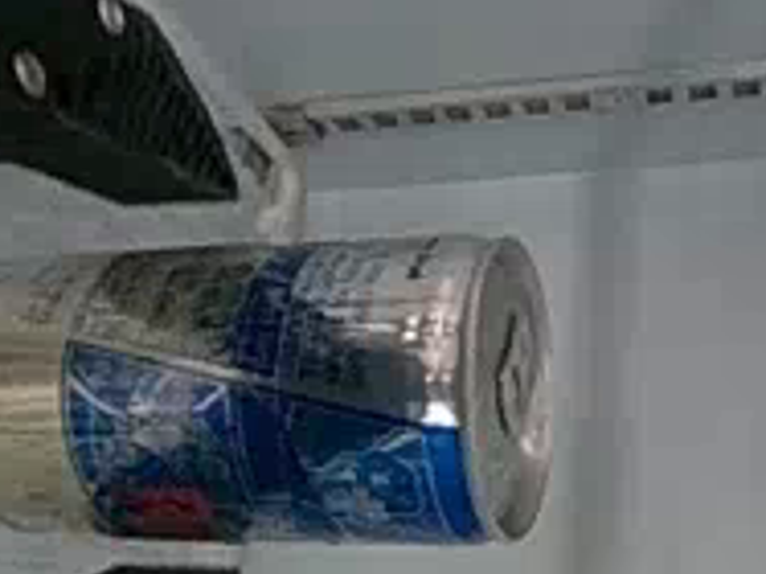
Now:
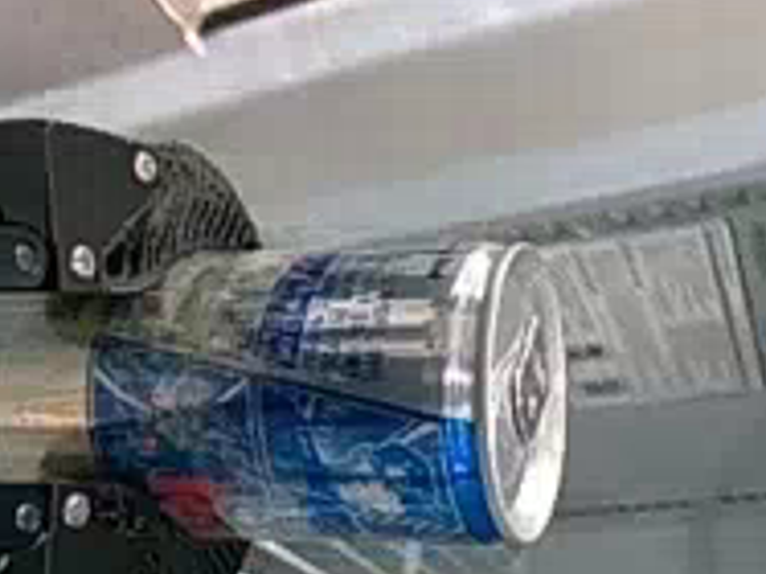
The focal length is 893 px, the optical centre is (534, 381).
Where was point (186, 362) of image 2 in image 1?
moved
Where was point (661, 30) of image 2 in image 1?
out of view
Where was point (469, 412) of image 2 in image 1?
moved
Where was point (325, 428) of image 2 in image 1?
moved
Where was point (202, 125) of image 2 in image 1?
out of view
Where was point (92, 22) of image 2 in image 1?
out of view
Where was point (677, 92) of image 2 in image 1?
out of view
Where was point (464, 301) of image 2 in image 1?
moved
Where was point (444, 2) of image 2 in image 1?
out of view
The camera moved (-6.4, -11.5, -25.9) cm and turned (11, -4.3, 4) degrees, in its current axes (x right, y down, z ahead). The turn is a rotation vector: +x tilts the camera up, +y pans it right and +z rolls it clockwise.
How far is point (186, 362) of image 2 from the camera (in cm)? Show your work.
Match in image 1: it moved, so can't triangulate
Depth ≈ 14.8 cm
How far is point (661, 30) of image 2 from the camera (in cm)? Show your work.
Match in image 1: out of view, so can't triangulate
Depth ≈ 27.5 cm
